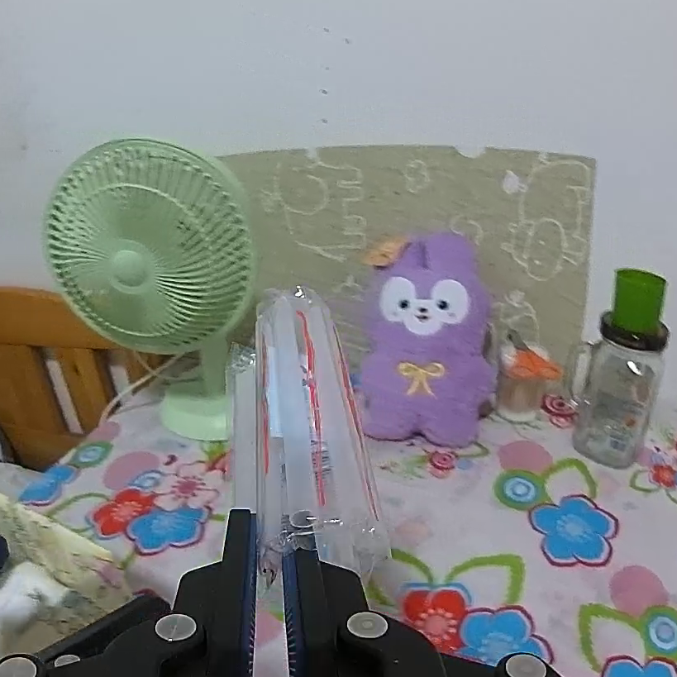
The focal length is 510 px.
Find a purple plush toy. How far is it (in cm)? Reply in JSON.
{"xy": [427, 378], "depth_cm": 47.5}
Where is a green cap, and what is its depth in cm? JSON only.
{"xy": [639, 292], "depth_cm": 34.6}
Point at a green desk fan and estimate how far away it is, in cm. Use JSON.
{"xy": [147, 232], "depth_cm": 40.9}
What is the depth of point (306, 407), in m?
0.15
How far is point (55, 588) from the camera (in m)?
0.32
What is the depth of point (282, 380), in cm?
15.5
